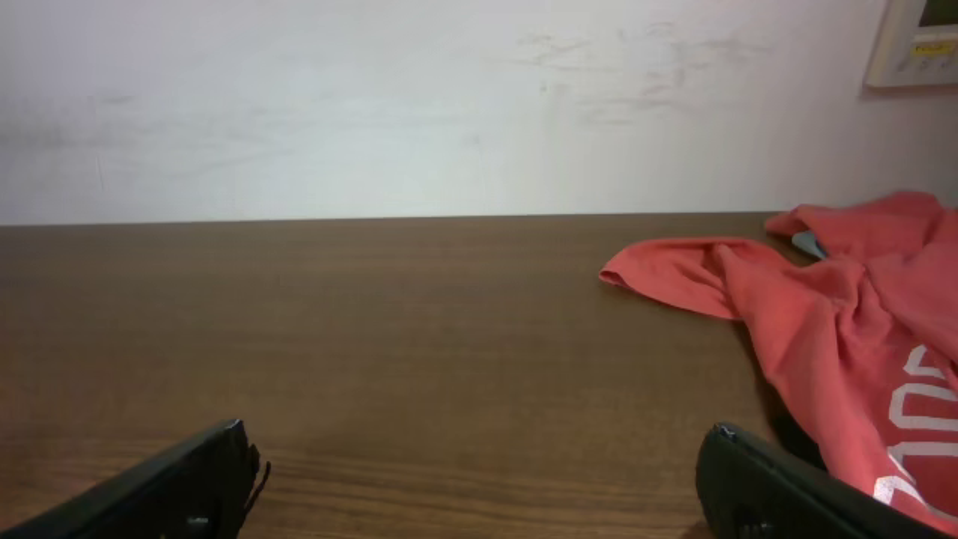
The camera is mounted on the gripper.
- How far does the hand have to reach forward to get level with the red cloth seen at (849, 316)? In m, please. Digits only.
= 0.217
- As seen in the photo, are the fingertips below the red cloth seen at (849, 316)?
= yes
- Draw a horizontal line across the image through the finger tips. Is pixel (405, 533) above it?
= no
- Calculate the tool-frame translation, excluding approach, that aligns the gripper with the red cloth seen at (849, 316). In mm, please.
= right by 256 and down by 96
